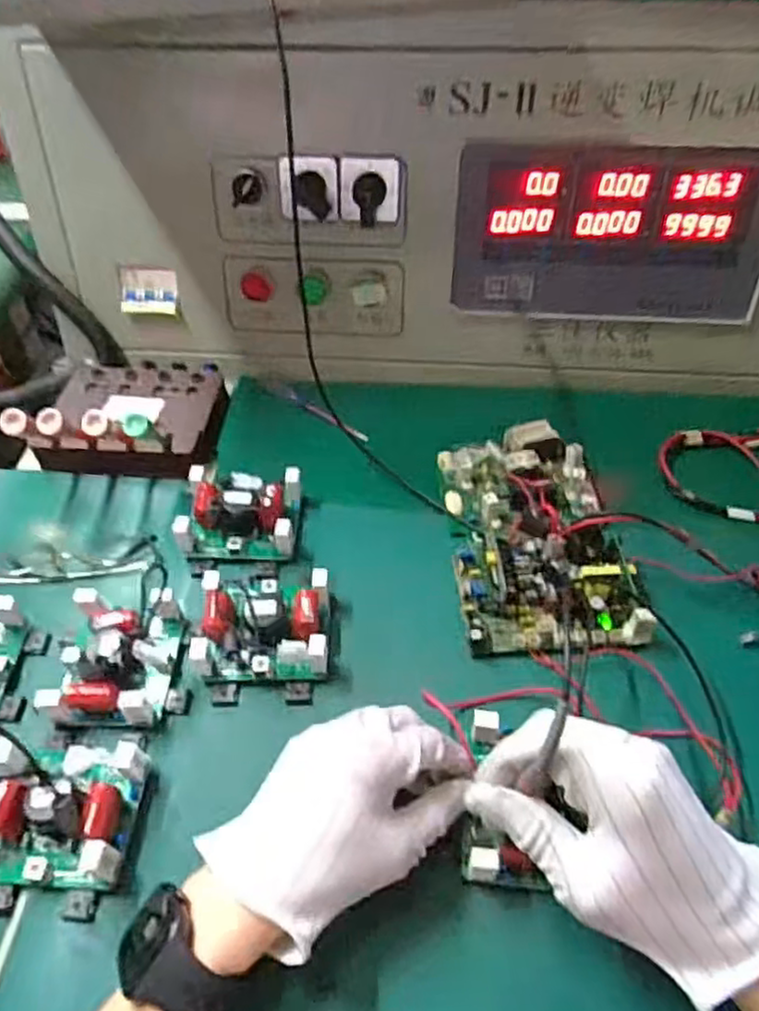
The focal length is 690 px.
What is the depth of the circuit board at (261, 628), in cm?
45.8
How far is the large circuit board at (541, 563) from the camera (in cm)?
51.1
